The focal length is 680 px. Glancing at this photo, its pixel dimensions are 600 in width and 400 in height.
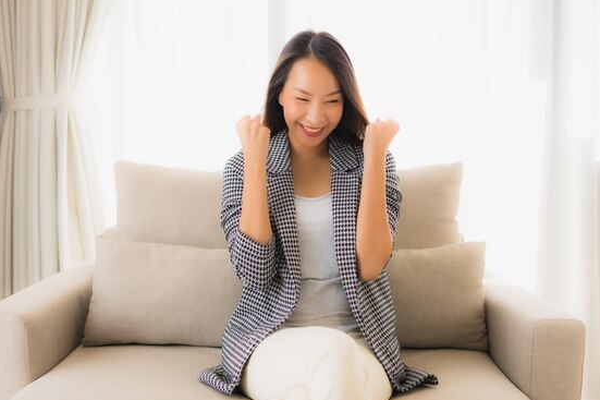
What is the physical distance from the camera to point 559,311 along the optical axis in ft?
5.62

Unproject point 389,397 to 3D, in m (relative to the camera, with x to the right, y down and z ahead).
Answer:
(0.21, 0.47, 1.62)

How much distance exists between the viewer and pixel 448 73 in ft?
8.79

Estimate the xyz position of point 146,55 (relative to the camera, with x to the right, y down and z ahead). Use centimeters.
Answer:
(-61, -57, 270)

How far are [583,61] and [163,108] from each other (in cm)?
164

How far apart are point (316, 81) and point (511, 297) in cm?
81

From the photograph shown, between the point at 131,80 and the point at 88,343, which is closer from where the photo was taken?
the point at 88,343

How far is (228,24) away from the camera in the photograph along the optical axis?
2.68m

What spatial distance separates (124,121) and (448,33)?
1.32 m

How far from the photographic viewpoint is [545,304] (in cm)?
179

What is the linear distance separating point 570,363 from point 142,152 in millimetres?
1778

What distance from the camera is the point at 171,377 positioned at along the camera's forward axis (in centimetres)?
172

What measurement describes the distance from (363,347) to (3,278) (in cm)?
164

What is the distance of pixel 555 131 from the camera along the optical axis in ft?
8.76

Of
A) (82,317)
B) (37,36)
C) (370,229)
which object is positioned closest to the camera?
(370,229)

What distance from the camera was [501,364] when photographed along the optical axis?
1.83 meters

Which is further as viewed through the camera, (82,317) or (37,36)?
(37,36)

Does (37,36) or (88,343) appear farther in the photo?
(37,36)

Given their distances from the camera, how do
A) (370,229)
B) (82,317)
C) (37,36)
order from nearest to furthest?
1. (370,229)
2. (82,317)
3. (37,36)

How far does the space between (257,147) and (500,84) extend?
1.36 m

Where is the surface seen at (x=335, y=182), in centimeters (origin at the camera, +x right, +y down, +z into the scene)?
(9, -5, 179)

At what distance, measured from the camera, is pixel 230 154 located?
2725 mm

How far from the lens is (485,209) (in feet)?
9.00
